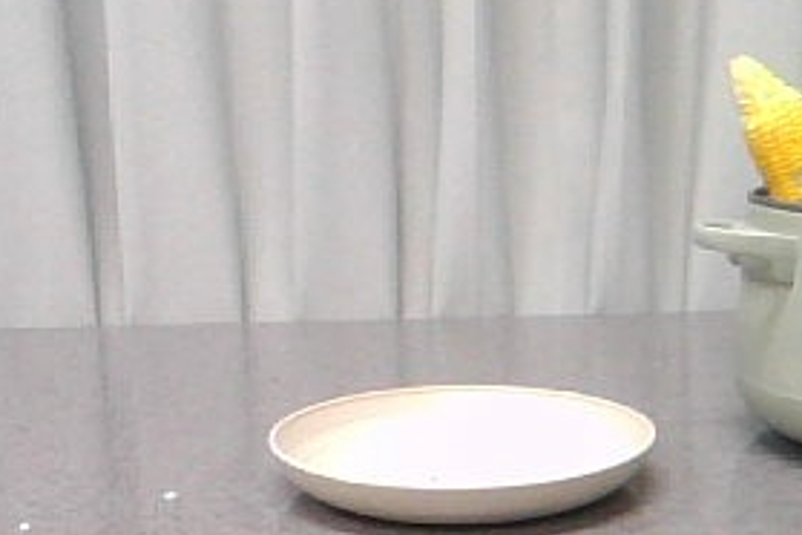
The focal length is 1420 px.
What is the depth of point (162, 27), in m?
1.118
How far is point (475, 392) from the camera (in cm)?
81.1
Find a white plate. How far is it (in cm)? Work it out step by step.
Pixel: (449, 453)
Edges: (277, 454), (642, 454)
Size in pixels = 642 - 277 = 365 px
True size ≈ 18.6 cm
Distance = focal length * true size / size in pixels = 1420 * 18.6 / 365 = 72.4 cm
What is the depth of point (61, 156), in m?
1.144
